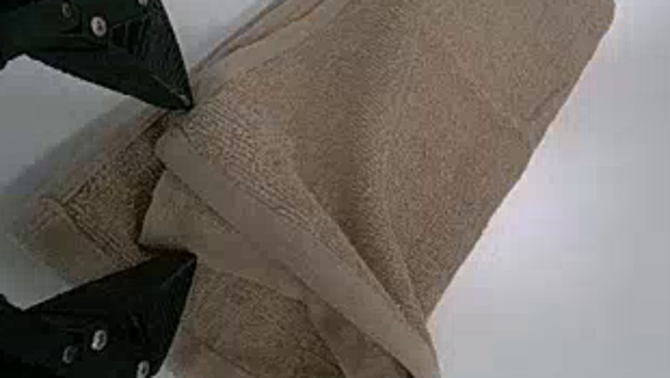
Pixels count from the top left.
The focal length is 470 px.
Prompt: I need the actual distance from pixel 221,61 to pixel 299,113, not the on-screen one. Answer in m. Use a full sentence.
Response: The segment joining pixel 221,61 and pixel 299,113 has a length of 0.045 metres.

Prompt: what is distance of the towel @ 383,83 to the camera
Answer in m. Use a full sentence.
Response: From the lens, the towel @ 383,83 is about 0.256 metres away.

Prompt: farther from camera: pixel 541,210 than pixel 634,182? (yes/no)
Response: no

Prompt: Find the distance between pixel 634,182 and pixel 223,348. Answer in m. Use a full sentence.
Response: The real-world distance between pixel 634,182 and pixel 223,348 is approximately 0.369 metres.

